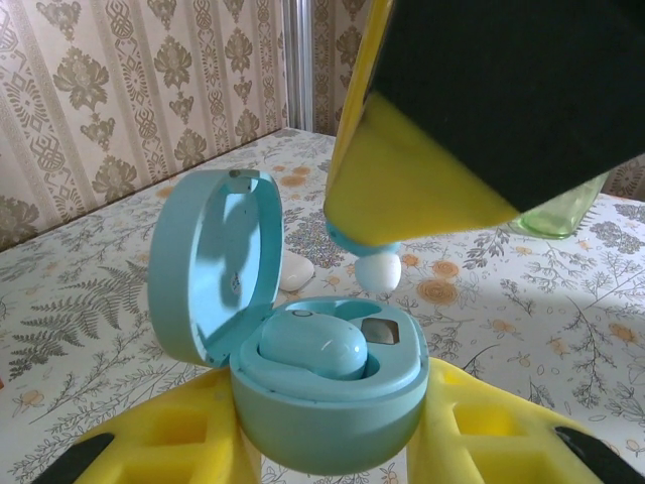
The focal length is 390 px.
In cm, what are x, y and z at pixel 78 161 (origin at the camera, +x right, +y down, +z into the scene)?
(-32.5, -10.6, 51.0)

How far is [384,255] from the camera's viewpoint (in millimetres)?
98

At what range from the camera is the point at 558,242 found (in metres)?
0.468

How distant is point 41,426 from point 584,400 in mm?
392

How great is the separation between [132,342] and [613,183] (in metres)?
0.697

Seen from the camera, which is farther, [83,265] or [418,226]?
[83,265]

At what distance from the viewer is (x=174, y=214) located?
66 millimetres

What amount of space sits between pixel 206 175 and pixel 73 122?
0.531 m

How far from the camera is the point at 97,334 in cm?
34.4

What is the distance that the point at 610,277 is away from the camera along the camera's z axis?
1.346ft

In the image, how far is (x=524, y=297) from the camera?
1.262ft

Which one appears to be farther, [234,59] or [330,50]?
[330,50]

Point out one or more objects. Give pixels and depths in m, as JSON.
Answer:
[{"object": "pale blue charging case", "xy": [333, 424], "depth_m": 0.061}]

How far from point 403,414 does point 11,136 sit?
0.548 metres

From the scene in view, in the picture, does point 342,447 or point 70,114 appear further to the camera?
point 70,114

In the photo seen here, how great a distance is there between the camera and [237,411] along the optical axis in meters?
0.069

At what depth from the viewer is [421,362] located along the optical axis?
0.076 meters

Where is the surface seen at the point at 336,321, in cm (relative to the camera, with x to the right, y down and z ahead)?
(0.2, 1.5, 7.6)
